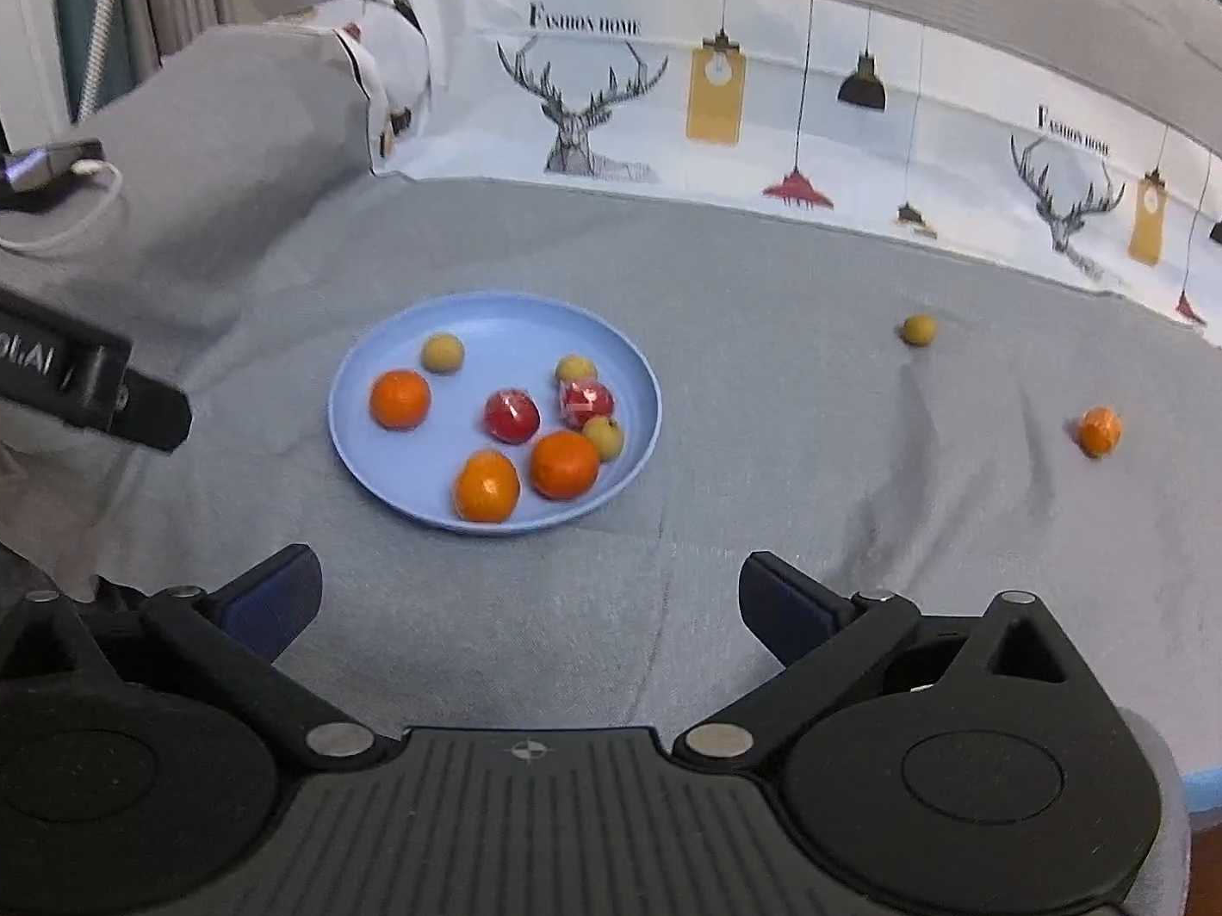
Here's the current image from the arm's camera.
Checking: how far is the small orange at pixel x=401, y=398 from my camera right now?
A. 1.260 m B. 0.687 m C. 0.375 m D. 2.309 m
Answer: C.
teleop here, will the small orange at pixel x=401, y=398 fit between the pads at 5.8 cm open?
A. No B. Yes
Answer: B.
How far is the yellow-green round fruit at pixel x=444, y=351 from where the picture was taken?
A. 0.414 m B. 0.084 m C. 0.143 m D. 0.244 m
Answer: A.
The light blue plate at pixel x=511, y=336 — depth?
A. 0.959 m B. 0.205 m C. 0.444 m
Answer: C.
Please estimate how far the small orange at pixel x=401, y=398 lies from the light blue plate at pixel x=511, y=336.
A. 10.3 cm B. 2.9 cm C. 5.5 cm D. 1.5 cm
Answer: A.
